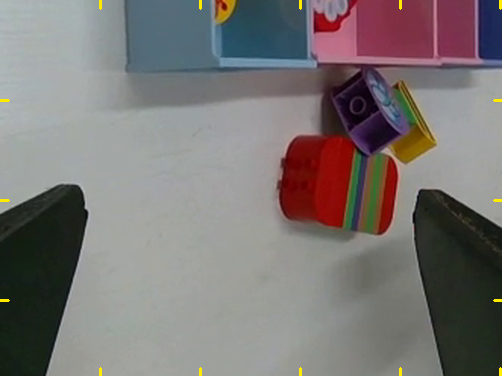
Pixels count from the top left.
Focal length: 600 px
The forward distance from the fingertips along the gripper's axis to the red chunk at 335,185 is 15.7 cm.
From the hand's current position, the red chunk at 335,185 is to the right.
